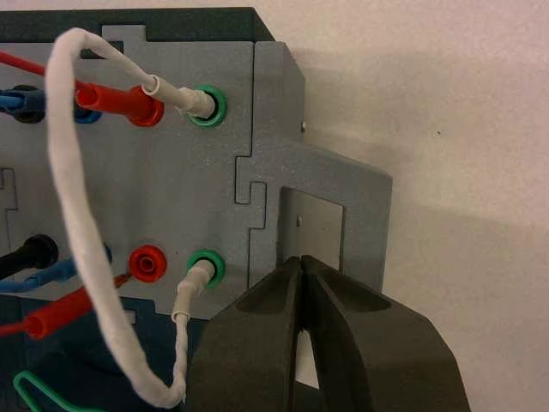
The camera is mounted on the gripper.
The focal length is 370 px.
Guess how far the surface at 377,364 is from the lens.
Looks like 7.0 cm.
Guess how far the surface at 365,185 is from the lens.
Looks like 12.4 cm.
Guess how far the surface at 515,318 is from the lens.
Looks like 20.4 cm.
Guess how far the surface at 3,357 is from the lens.
Looks like 16.4 cm.
Guess how far the surface at 524,291 is from the lens.
Looks like 20.0 cm.
Guess how far the surface at 146,67 is from the lens.
Looks like 12.8 cm.
how far between the surface at 377,364 and the surface at 3,357
Somewhere around 17.4 cm.
Report the point-to-point distance between the surface at 34,171 and the surface at 146,67.
~6.1 cm
